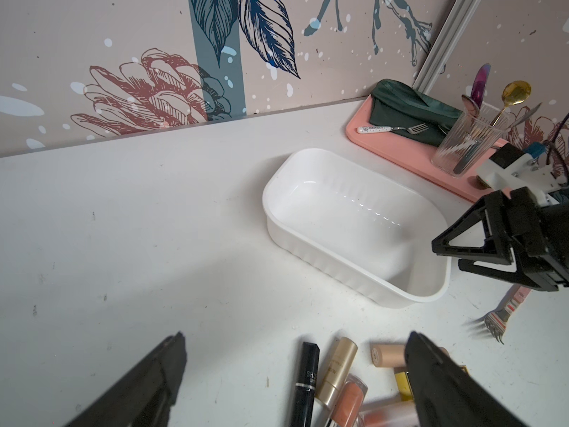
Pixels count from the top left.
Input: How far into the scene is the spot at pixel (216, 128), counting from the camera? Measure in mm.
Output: The spot at pixel (216, 128) has a depth from the camera of 476 mm.
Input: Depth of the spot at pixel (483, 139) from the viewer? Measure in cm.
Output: The range from the camera to the spot at pixel (483, 139) is 41.5 cm.
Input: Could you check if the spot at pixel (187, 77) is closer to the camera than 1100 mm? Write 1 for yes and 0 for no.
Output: 1
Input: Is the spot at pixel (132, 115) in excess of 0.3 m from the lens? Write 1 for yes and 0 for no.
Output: 1
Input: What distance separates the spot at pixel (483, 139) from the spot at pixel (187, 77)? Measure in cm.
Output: In the real scene, the spot at pixel (483, 139) and the spot at pixel (187, 77) are separated by 55.7 cm, point to point.
